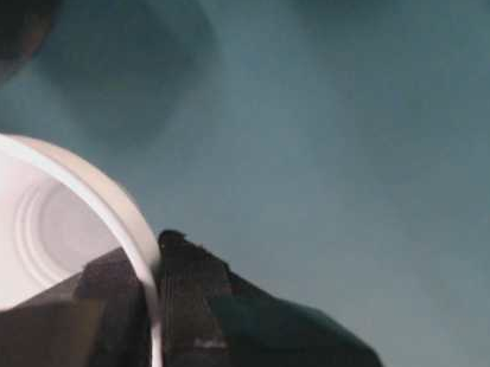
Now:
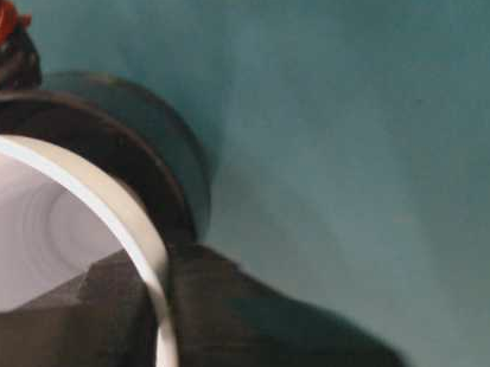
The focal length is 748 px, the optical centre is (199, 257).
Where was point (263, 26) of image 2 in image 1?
out of view
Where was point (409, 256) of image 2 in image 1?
[278, 16]
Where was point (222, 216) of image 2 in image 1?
out of view
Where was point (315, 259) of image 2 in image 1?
[184, 32]
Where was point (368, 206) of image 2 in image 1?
out of view
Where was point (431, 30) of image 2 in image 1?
out of view
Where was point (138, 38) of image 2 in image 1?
out of view
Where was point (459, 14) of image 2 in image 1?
out of view
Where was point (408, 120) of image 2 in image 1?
out of view
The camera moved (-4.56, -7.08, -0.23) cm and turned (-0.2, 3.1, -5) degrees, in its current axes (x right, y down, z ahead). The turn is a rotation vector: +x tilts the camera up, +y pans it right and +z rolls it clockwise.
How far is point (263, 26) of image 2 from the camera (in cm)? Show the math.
In image 1: out of view, so can't triangulate
Estimated depth ≈ 20.5 cm
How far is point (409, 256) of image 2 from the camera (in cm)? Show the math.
In image 1: (278, 16)
Lens distortion: small
With the camera's turn undone = (278, 16) rotated by (0.2, -3.1, 5) degrees = (258, 20)
Disparity in y = 20 - 256 = -236 px
Pixels from centre = 20 - 257 = -237 px
Depth = (focal length · move down - pixels from centre · move ahead) / disparity = (748 · (-7.08) - (-237) · (-0.23)) / (-236) = (-5295.84 - 54.51) / (-236) = -5350.35 / (-236) = 22.7 cm
